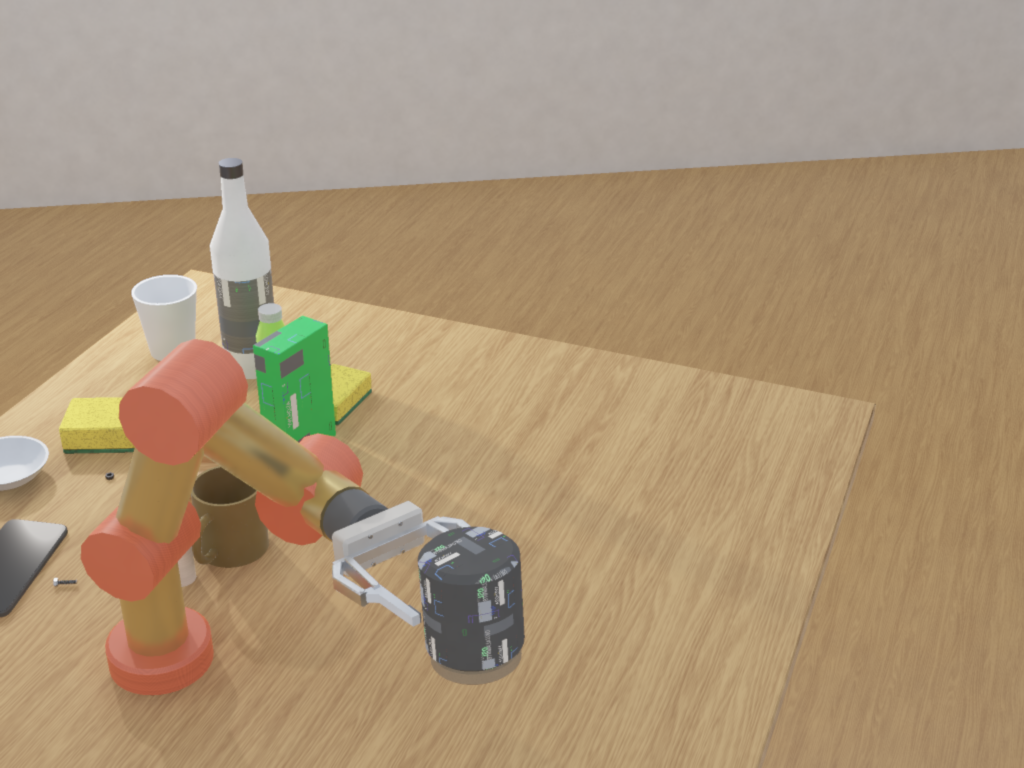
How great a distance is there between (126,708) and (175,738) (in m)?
0.069

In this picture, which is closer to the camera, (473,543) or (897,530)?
(473,543)

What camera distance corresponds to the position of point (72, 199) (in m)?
4.411

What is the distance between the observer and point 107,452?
177.4 centimetres

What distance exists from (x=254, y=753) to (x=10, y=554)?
432 mm

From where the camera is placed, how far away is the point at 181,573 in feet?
5.066

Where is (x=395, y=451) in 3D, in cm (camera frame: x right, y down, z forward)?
(-14.7, 8.5, 178.1)

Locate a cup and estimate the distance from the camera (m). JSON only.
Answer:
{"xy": [166, 312], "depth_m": 1.916}

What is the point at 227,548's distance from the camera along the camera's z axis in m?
1.568

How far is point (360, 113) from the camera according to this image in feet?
14.475

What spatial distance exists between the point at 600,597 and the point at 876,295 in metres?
2.592

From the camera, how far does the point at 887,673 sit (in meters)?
2.634

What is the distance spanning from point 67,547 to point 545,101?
313.3cm

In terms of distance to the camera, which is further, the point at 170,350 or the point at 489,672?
the point at 170,350

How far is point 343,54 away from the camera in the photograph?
169.56 inches

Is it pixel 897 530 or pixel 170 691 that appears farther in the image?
pixel 897 530

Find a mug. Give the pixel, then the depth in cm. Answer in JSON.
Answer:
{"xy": [227, 524], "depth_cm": 155.1}

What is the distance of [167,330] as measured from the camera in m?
1.935

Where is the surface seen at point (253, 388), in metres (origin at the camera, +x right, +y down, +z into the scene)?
(-0.349, 0.006, 1.908)
